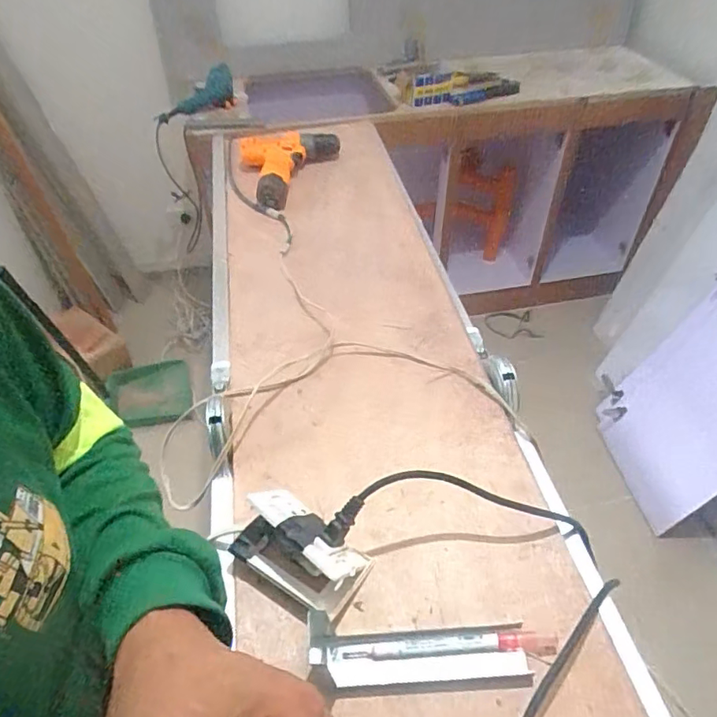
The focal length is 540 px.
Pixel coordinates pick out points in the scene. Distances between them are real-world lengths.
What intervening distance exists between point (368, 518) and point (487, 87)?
1.481 metres

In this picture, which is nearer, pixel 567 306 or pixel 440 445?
pixel 440 445

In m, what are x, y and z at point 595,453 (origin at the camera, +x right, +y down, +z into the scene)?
(0.743, 0.298, 1.681)

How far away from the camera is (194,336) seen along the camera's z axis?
79.52 inches

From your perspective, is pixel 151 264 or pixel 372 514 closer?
pixel 372 514

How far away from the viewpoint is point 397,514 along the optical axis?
52.4 cm

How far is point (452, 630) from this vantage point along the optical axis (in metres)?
0.440

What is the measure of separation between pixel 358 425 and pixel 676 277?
137.8 centimetres

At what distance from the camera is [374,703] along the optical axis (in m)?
0.413

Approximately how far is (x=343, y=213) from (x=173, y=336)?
1.361m

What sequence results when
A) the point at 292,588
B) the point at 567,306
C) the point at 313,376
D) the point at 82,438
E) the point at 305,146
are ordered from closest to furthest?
the point at 82,438 < the point at 292,588 < the point at 313,376 < the point at 305,146 < the point at 567,306

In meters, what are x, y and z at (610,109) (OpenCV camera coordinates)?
(0.728, -0.719, 1.549)

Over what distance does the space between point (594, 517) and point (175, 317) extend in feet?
5.332

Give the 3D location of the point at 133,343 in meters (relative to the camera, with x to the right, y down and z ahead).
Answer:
(-0.879, -0.057, 2.094)

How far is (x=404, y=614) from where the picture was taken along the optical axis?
459 millimetres

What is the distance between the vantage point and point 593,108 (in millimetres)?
1546

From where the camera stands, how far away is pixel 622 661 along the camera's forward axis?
434 millimetres

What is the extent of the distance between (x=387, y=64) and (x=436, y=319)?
1.241m

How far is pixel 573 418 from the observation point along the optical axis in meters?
1.772

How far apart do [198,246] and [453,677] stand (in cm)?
187.4

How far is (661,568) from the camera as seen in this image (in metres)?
1.492

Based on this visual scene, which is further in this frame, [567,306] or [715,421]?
[567,306]

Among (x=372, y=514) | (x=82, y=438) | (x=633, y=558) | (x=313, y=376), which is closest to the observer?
(x=82, y=438)
